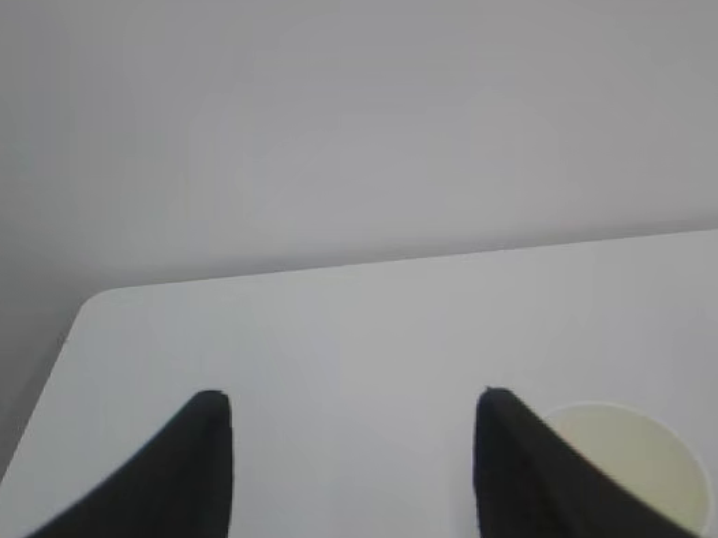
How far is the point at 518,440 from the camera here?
3.83 inches

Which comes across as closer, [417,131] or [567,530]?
[567,530]

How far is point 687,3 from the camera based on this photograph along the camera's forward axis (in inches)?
20.51

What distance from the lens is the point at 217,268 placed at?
25.77 inches

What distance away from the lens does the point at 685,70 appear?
21.89 inches

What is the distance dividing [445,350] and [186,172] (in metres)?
0.271

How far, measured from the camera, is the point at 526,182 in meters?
0.614

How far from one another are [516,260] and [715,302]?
162mm

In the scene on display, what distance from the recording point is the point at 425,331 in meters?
0.557

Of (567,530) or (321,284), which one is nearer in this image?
(567,530)

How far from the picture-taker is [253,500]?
0.445 meters

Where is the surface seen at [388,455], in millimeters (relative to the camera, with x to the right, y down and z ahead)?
(20, 128, 464)

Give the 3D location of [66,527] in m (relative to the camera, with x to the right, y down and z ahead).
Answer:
(-0.033, 0.029, 0.076)

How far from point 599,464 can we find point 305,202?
0.348 meters

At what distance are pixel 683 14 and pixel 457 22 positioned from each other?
0.173 m

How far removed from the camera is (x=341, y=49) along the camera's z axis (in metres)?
0.527

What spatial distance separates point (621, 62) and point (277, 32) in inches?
10.84

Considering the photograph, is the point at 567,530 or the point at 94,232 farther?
the point at 94,232

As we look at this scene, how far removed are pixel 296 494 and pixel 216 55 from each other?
33.3 centimetres

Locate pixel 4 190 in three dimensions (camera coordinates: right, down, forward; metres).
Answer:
(-0.312, -0.069, 0.587)

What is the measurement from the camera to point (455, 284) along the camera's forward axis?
1.978 ft
